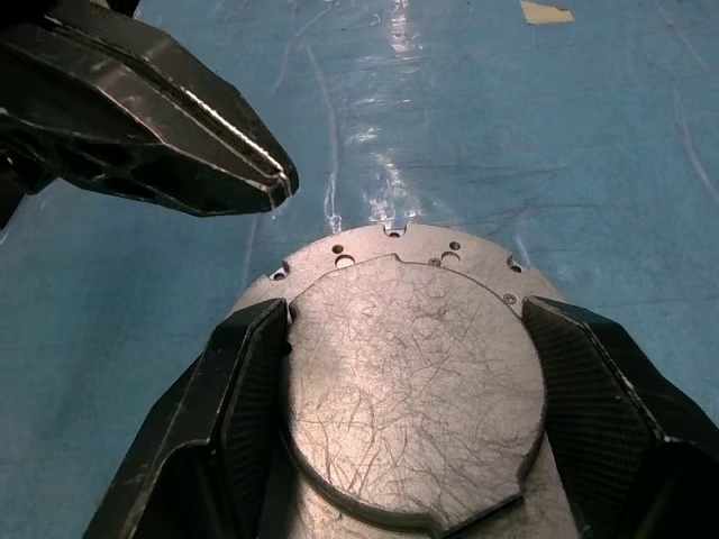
Comparing the spot at 43,218 with the spot at 254,71, the nearer to the camera is the spot at 43,218.
From where the picture was taken, the spot at 206,404 is about 6.5 cm away.
distance from the spot at 218,481 to the spot at 43,218 is roughly 19.4 cm
When the spot at 497,162 and the spot at 648,227 are compared by distance to the camera, the closer is the spot at 648,227.
From the lens, the spot at 127,241 is about 18.4 cm away.
